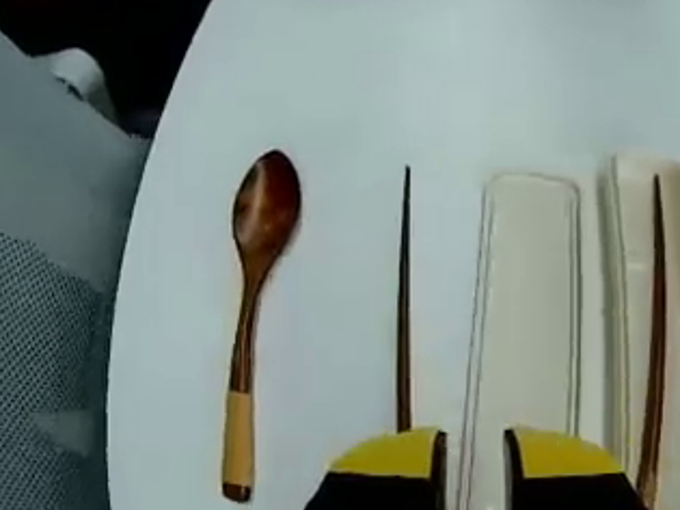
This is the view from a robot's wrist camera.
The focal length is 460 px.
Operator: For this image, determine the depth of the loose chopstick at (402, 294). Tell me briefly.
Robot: Estimated at 22.6 centimetres.
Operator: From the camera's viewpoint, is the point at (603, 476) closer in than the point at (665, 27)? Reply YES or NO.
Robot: YES.
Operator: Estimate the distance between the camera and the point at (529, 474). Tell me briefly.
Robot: 8.3 centimetres from the camera.
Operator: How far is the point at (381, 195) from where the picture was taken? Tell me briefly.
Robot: Maybe 25.1 centimetres.
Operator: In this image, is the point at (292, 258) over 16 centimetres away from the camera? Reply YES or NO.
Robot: YES.
